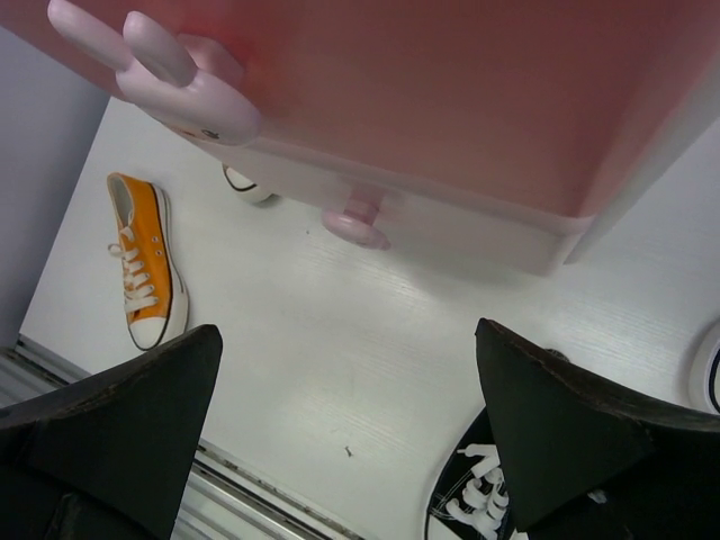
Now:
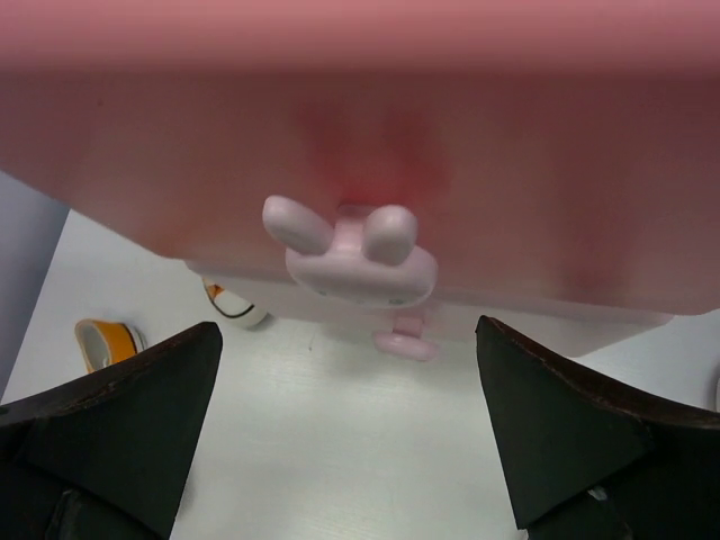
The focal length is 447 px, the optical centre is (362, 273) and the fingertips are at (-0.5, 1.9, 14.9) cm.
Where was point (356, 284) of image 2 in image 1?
[159, 105]
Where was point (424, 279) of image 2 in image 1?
[232, 118]
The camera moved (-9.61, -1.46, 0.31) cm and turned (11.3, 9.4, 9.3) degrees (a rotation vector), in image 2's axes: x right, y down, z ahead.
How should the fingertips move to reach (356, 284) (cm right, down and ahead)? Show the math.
Same point in image 1: (159, 105)
Lens distortion: small
With the camera's turn undone = (159, 105) rotated by (-11.3, -9.4, -9.3) degrees = (56, 230)
Disparity in x = 56 - 356 = -300 px
Pixels from centre = 56 - 362 = -306 px
Depth = (focal length * move right - pixels from centre * move ahead) / disparity = (447 * (-9.61) - (-306) * 0.31) / (-300) = (-4295.67 - (-94.86)) / (-300) = -4200.81 / (-300) = 14.0 cm
Right of the camera = (x - centre x) * depth / focal length = (356 - 362) * 14.0 / 447 = -0.2 cm
Down from the camera = (y - centre y) * depth / focal length = (284 - 273) * 14.0 / 447 = 0.3 cm
Offset = (right, down, depth) - fingertips = (-0.2, 0.3, 14.0) - (-0.5, 1.9, 14.9) = (0.3, -1.6, -0.9) cm
Between the fingers? maybe
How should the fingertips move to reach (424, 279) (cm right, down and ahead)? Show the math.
Same point in image 1: (232, 118)
Lens distortion: small
With the camera's turn undone = (232, 118) rotated by (-11.3, -9.4, -9.3) degrees = (138, 234)
Disparity in x = 138 - 424 = -286 px
Pixels from centre = 138 - 362 = -224 px
Depth = (focal length * move right - pixels from centre * move ahead) / disparity = (447 * (-9.61) - (-224) * 0.31) / (-286) = (-4295.67 - (-69.44)) / (-286) = -4226.23 / (-286) = 14.8 cm
Right of the camera = (x - centre x) * depth / focal length = (424 - 362) * 14.8 / 447 = 2.1 cm
Down from the camera = (y - centre y) * depth / focal length = (279 - 273) * 14.8 / 447 = 0.2 cm
Offset = (right, down, depth) - fingertips = (2.1, 0.2, 14.8) - (-0.5, 1.9, 14.9) = (2.6, -1.7, -0.1) cm
Between the fingers? maybe
